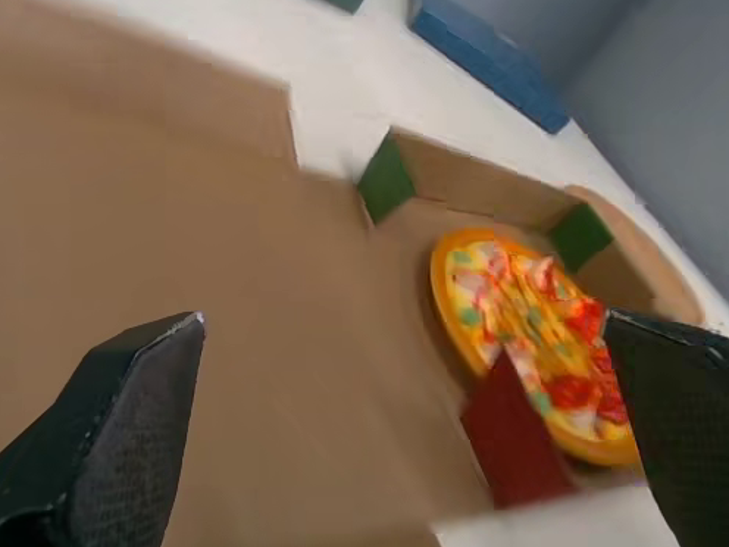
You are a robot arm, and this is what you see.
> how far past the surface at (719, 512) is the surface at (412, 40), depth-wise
611 millimeters
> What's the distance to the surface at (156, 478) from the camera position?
77 millimeters
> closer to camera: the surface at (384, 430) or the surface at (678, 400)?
the surface at (678, 400)
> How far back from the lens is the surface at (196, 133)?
307 millimeters
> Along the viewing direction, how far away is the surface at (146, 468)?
73 millimeters
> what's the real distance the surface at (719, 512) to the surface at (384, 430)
190 millimeters
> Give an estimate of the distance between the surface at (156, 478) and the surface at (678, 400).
72 millimeters
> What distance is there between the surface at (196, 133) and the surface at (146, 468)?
262 millimeters
